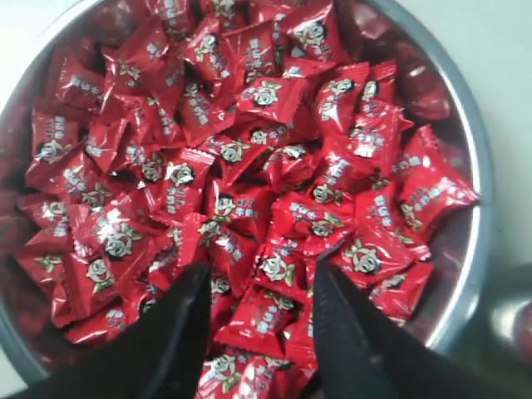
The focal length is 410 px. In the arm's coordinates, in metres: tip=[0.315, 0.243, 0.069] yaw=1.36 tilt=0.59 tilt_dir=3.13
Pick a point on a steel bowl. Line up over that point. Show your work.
Steel bowl: pixel (477, 165)
Going straight down, the gripper lands at: (279, 284)
Offset right in the image ≈ 0.084 m
Offset up in the image ≈ 0.052 m
Image right, in the arm's axes = (cos(yaw), sin(yaw)) = (cos(1.36), sin(1.36)) = (0.209, 0.978)
Image up, in the arm's axes = (-sin(yaw), cos(yaw)) = (-0.978, 0.209)
Move = offset right × image right + offset up × image up = 0.084 × (0.209, 0.978) + 0.052 × (-0.978, 0.209) = (-0.033, 0.093) m
Target = tip + move = (0.315, 0.243) + (-0.033, 0.093) = (0.282, 0.336) m
Length of the move = √((-0.033)² + 0.093²) = 0.099 m
Lined up already (within 0.02 m)? 0.099 ≥ 0.02, so no
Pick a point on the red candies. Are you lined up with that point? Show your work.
Red candies: pixel (248, 165)
Going straight down, the gripper lands at: (279, 284)
Offset right in the image ≈ -0.016 m
Offset up in the image ≈ 0.058 m
Image right, in the arm's axes = (cos(yaw), sin(yaw)) = (cos(1.36), sin(1.36)) = (0.209, 0.978)
Image up, in the arm's axes = (-sin(yaw), cos(yaw)) = (-0.978, 0.209)
Move = offset right × image right + offset up × image up = -0.016 × (0.209, 0.978) + 0.058 × (-0.978, 0.209) = (-0.060, -0.004) m
Target = tip + move = (0.315, 0.243) + (-0.060, -0.004) = (0.255, 0.239) m
Length of the move = √((-0.060)² + (-0.004)²) = 0.060 m
Lined up (within 0.02 m)? 0.060 ≥ 0.02, so no
